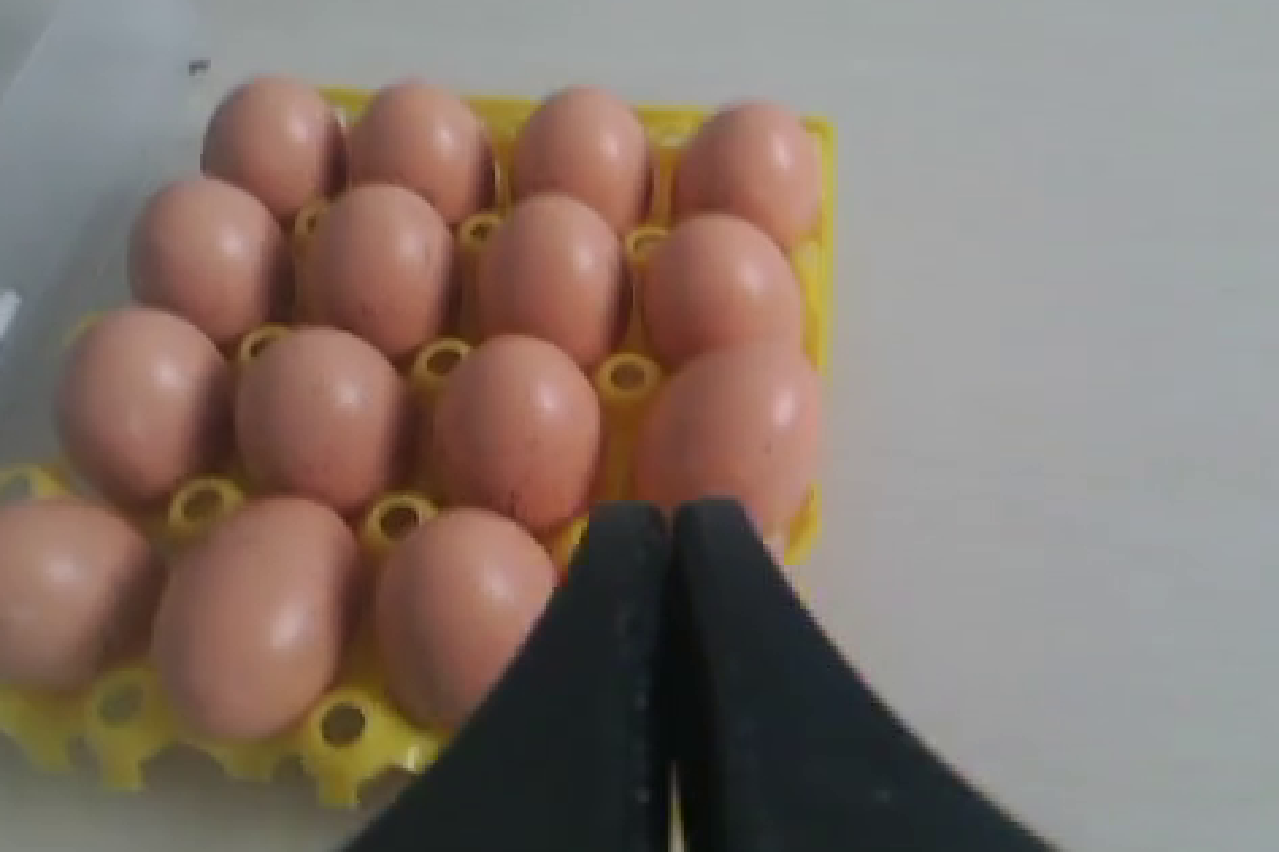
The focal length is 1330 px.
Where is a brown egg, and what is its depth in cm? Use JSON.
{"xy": [466, 588], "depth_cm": 27.9}
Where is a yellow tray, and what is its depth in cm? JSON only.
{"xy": [123, 723], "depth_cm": 29.1}
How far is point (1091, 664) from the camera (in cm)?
33.3
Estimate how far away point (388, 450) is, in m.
0.320
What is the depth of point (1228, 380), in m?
0.392
